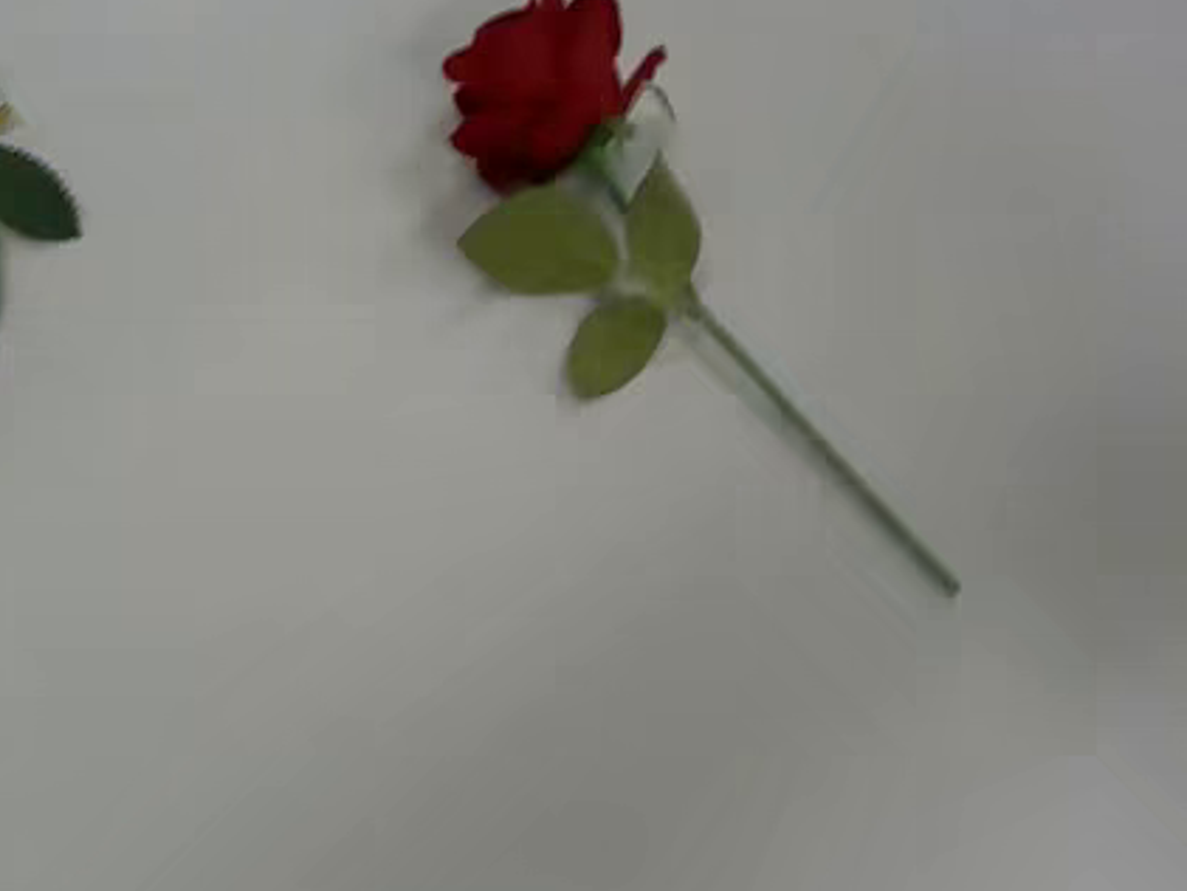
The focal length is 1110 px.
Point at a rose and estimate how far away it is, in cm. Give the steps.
Pixel: (545, 77)
Opposite edges: (461, 151), (619, 15)
Span in pixels = √((619 - 461)² + (151 - 15)²) = 208 px
Actual span ≈ 8.3 cm
Distance = focal length × actual span / span in pixels = 1110 × 8.3 / 208 = 44.3 cm
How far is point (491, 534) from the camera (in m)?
0.432
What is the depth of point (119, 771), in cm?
37.0
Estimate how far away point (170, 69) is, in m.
0.434
